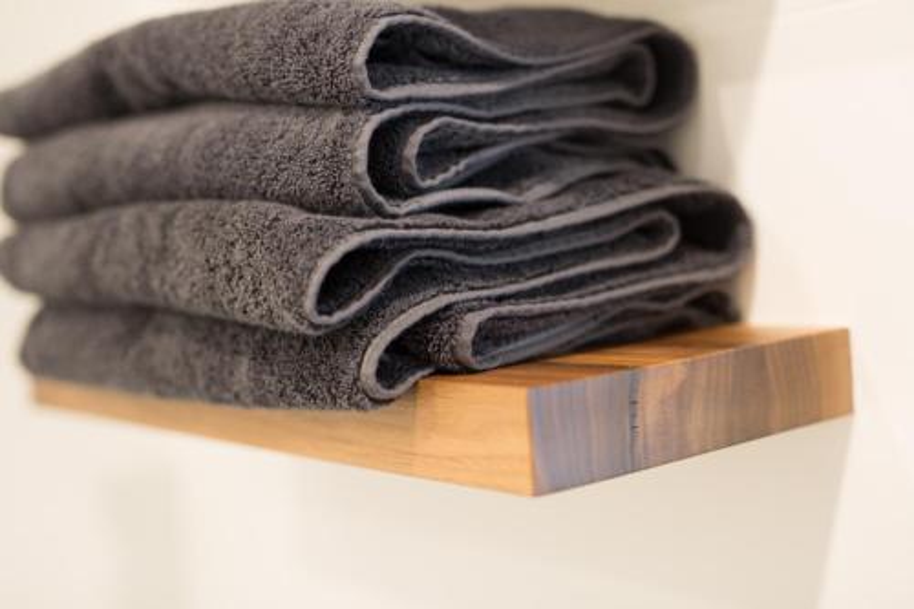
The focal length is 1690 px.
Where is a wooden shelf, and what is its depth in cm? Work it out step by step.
Position in the image: (545, 408)
Edge pixels: (46, 403), (847, 386)
Size in pixels = √((847 - 46)² + (403 - 386)²) = 801 px
Real size ≈ 38.3 cm
Depth = focal length × real size / size in pixels = 1690 × 38.3 / 801 = 80.8 cm
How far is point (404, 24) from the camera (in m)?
0.82
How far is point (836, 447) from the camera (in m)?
0.92
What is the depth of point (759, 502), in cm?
95.6
